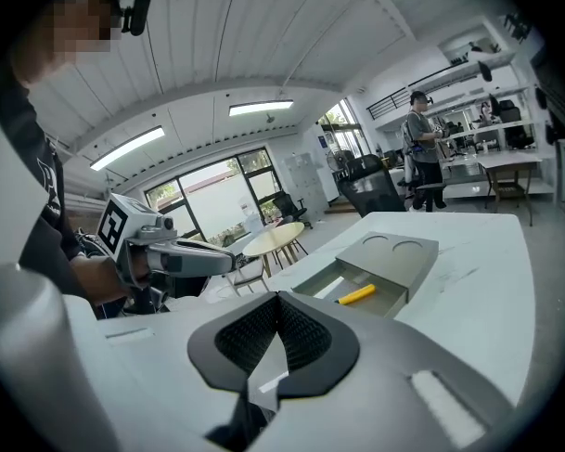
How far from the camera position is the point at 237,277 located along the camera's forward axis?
145.7 centimetres

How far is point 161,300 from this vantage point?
0.14 m

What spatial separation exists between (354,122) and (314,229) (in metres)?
5.64

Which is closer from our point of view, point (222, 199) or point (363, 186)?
point (363, 186)

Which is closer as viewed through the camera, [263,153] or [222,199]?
[222,199]

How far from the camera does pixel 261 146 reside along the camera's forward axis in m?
3.67

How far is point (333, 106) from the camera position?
8.582 ft

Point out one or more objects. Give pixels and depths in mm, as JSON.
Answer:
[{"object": "yellow screwdriver", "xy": [356, 293], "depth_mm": 291}]

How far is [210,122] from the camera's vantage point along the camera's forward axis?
2129 mm

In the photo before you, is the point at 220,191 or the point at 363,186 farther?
the point at 220,191

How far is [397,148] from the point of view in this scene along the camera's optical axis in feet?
18.38

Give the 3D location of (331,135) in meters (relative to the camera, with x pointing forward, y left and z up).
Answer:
(4.494, -1.817, 3.303)

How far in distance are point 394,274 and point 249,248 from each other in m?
1.09

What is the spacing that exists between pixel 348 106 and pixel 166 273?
308.81 inches

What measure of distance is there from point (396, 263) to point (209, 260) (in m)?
0.39

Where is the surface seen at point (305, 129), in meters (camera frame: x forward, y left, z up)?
(3.724, -0.710, 2.914)

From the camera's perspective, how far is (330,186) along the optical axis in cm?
398.4

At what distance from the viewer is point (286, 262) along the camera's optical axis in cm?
220.3
